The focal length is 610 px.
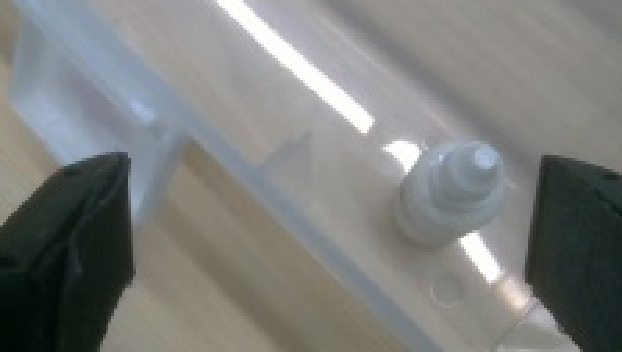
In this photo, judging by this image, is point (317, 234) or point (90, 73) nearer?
point (90, 73)

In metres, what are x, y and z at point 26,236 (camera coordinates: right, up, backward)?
(-0.035, -0.007, -0.072)

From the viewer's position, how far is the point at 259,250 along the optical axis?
0.249 m

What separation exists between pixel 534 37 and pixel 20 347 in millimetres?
252

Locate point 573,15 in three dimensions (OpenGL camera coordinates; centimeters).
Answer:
(11.5, 7.1, -27.0)

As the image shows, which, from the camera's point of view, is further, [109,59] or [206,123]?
[206,123]

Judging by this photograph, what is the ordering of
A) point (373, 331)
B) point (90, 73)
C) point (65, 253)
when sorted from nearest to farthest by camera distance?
1. point (65, 253)
2. point (90, 73)
3. point (373, 331)

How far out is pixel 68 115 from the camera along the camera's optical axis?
20.1 cm

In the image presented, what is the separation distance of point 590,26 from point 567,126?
0.157 feet

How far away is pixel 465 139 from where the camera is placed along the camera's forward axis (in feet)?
0.847

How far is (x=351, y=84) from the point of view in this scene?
0.263 m

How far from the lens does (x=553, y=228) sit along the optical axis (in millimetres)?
98

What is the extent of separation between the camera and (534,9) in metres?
0.270

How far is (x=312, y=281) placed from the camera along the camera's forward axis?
0.246 meters

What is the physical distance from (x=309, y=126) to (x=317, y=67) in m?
0.027

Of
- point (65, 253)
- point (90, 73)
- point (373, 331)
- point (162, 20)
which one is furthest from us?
point (162, 20)

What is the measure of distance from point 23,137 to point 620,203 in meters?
0.243

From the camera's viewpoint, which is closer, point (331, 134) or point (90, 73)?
point (90, 73)

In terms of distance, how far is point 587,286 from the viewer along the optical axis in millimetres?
90

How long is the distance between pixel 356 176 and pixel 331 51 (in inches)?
2.26

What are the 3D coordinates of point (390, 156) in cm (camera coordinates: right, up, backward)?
(3.3, 0.8, -25.7)

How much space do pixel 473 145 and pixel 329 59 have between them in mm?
110

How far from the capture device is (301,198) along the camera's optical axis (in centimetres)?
25.3
